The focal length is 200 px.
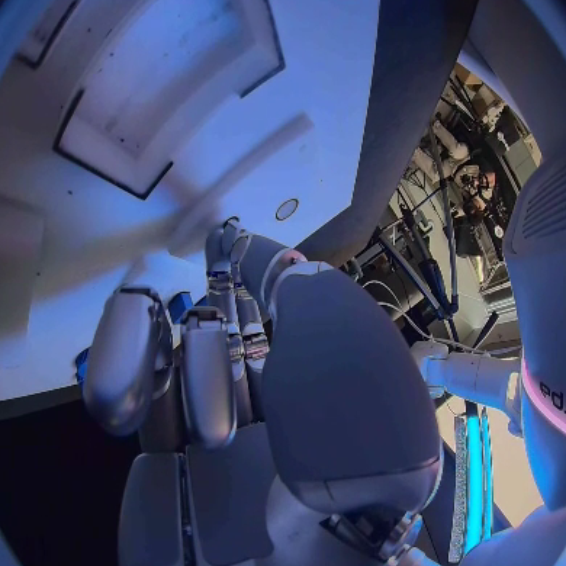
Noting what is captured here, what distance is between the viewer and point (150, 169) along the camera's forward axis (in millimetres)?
59

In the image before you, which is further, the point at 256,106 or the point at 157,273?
the point at 157,273

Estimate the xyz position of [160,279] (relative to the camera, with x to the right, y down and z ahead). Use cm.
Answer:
(-9.7, -0.4, 13.7)

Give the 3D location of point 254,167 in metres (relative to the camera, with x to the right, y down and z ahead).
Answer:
(-0.016, -0.054, 0.108)

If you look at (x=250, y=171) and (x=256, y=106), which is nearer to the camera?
(x=256, y=106)

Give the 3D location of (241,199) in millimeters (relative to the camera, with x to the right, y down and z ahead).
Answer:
(-27, -44, 123)

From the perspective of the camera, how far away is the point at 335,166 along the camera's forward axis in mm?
160

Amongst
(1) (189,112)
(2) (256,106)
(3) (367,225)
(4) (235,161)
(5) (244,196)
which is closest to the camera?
(1) (189,112)

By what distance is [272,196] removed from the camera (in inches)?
5.52

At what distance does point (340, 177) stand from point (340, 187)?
1.9 cm

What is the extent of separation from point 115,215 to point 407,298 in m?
1.614

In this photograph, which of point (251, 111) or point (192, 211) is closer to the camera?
point (251, 111)

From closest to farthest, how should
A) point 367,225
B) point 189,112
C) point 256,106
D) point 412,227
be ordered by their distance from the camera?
point 189,112 → point 256,106 → point 367,225 → point 412,227

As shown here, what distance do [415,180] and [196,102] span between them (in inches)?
123.31

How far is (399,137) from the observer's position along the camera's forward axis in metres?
0.173

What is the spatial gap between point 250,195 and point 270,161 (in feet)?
0.074

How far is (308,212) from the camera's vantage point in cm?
20.0

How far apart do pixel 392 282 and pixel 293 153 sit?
154.4cm

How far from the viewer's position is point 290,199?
15.7 centimetres

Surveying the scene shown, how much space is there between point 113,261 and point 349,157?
0.634 ft

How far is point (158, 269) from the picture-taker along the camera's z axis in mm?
129

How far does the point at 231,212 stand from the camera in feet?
0.418

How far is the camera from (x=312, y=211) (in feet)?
0.669
